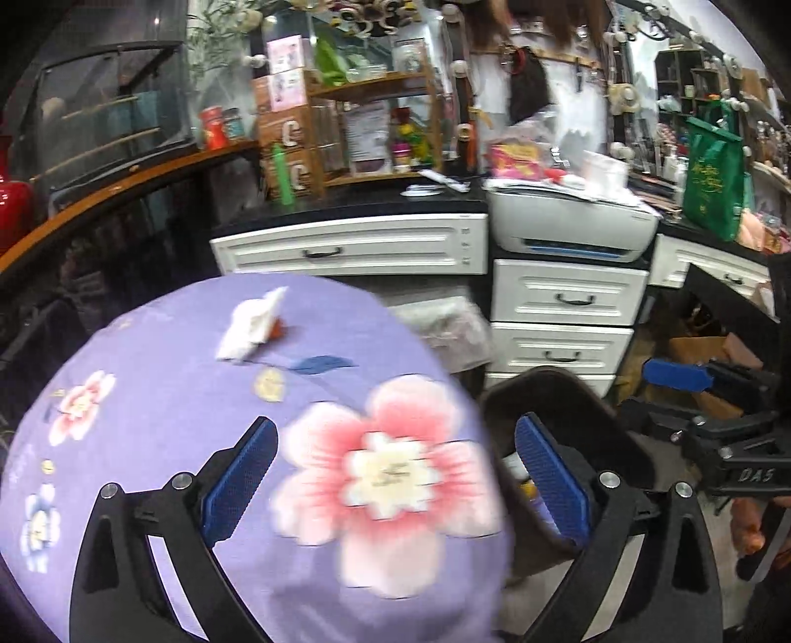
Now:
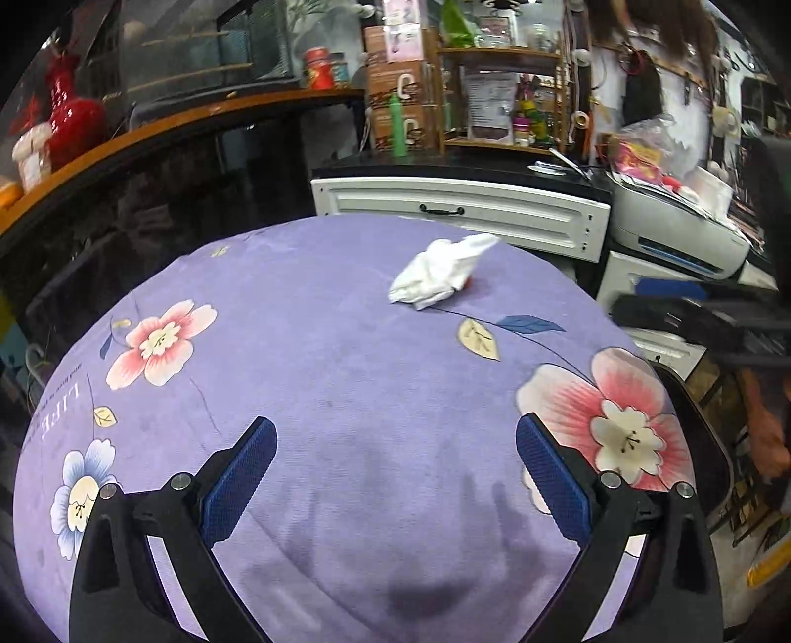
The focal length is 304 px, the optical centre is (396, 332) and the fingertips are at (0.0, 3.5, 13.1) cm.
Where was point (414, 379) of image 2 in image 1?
[214, 424]
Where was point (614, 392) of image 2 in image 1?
[387, 424]
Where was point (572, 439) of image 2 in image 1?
[325, 472]
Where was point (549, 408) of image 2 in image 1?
[309, 443]
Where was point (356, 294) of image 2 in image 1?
[198, 356]
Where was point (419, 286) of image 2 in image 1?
[229, 344]
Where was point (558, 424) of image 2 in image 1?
[314, 459]
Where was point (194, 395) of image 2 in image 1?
[97, 446]
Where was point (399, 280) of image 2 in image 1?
[223, 340]
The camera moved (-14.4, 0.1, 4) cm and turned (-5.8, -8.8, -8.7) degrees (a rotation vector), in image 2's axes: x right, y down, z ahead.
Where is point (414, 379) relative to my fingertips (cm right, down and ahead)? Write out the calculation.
In image 1: (214, 424)
Lens distortion: too large to triangulate
Depth ≈ 21.2 cm
Right of the camera = (x - centre x) · depth / focal length = (414 - 396) · 21.2 / 304 = 1.3 cm
Down from the camera = (y - centre y) · depth / focal length = (379 - 332) · 21.2 / 304 = 3.3 cm
Offset = (right, down, depth) - fingertips = (1.3, 3.3, 21.2) - (0.0, 3.5, 13.1) = (1.3, -0.2, 8.1) cm
Would closing now pinch that exact spot? no
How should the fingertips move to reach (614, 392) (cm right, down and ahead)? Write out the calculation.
In image 1: (387, 424)
Lens distortion: too large to triangulate
Depth ≈ 18.2 cm
Right of the camera ≈ 16.3 cm
Down from the camera ≈ 4.5 cm
Offset = (right, down, depth) - fingertips = (16.3, 4.5, 18.2) - (0.0, 3.5, 13.1) = (16.3, 1.0, 5.1) cm
Would closing now pinch that exact spot? no
